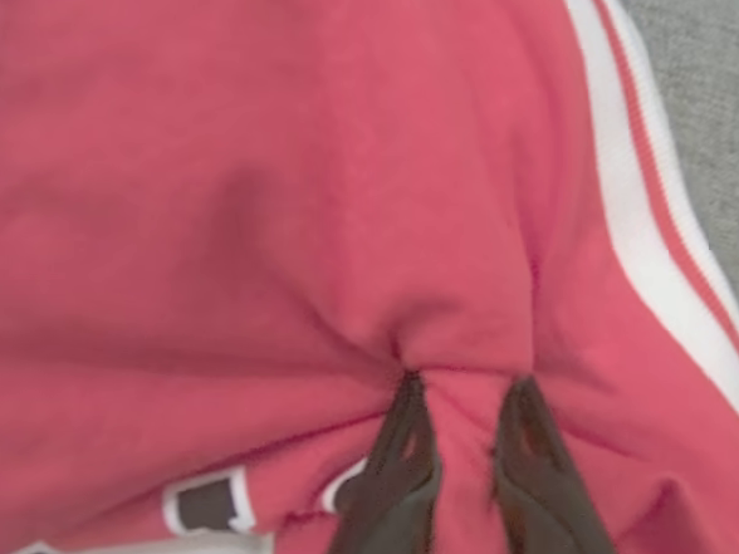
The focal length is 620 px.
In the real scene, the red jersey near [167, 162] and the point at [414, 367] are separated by two inches, point to point.
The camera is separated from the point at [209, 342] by four inches.
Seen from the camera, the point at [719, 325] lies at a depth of four inches.
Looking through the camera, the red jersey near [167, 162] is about four inches away.
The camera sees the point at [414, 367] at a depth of four inches.
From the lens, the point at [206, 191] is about four inches away.
